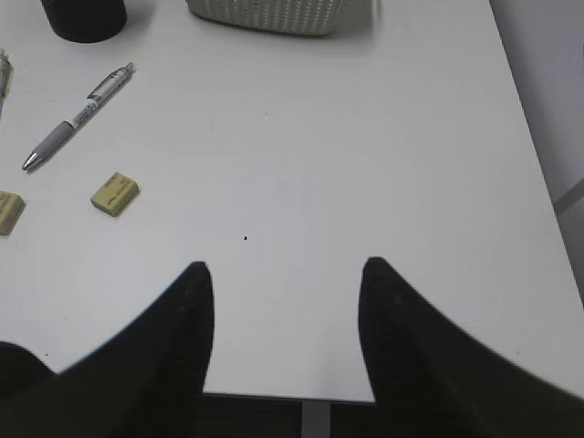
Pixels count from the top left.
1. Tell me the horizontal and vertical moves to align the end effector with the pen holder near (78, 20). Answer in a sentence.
Lining up the fingers on the pen holder near (78, 20) means moving them 193 millimetres left and 53 millimetres up.
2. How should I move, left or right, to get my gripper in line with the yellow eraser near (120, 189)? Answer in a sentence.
For alignment with the yellow eraser near (120, 189), the direction of travel is left.
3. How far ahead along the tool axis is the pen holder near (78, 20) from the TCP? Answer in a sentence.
The approach-axis offset between the TCP and the pen holder near (78, 20) is 367 millimetres.
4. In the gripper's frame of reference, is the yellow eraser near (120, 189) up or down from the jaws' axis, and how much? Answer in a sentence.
The up/down offset of the yellow eraser near (120, 189) from the tool axis, in the gripper frame, is 64 millimetres down.
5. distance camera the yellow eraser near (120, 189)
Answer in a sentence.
The depth of the yellow eraser near (120, 189) is 355 millimetres.
